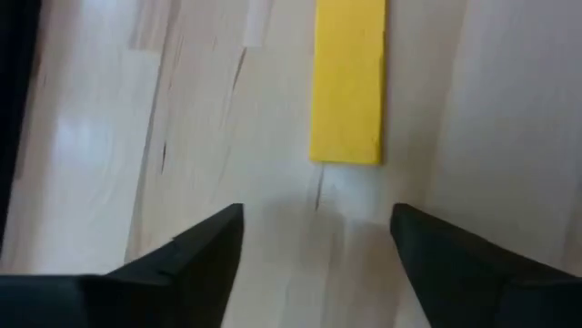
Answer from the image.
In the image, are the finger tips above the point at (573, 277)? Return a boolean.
True.
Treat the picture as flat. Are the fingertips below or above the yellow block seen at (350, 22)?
The fingertips appear below the yellow block seen at (350, 22) in the picture.
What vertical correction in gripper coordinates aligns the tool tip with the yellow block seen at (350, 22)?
The up/down offset of the yellow block seen at (350, 22) from the tool axis, in the gripper frame, is 69 millimetres up.
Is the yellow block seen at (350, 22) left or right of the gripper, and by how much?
The left/right displacement of the yellow block seen at (350, 22) relative to the tool tip is 11 millimetres right.
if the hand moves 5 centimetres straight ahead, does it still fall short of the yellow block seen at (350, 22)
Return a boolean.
False
